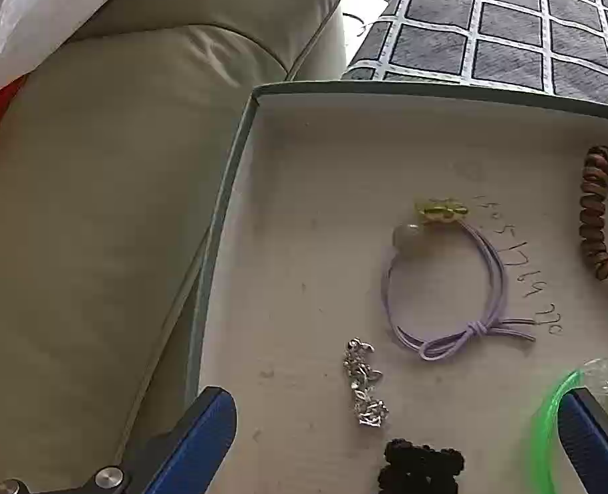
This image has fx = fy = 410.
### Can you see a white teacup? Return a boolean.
false

### Locate the lilac hair elastic with one point.
(x=449, y=286)

### Point to a shallow beige tray, then give the depth in m.
(x=232, y=233), 0.15 m

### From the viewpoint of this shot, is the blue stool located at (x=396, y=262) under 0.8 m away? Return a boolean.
I don't see a blue stool.

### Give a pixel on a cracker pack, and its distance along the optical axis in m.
I can't spot any cracker pack.

### Let me check the distance from point (x=130, y=160) to point (x=145, y=194). No need to be exact. Reply in plain English.
In the real scene, point (x=130, y=160) and point (x=145, y=194) are separated by 0.03 m, point to point.

### closest to cam between the pale sofa located at (x=123, y=152) and point (x=240, y=411)? Reply in plain English.
From the camera's viewpoint, the closer of the pale sofa located at (x=123, y=152) and point (x=240, y=411) is point (x=240, y=411).

### Say how far point (x=210, y=112) is from point (x=221, y=424). No need to be exact. Reply in plain English.
The segment joining point (x=210, y=112) and point (x=221, y=424) has a length of 0.30 m.

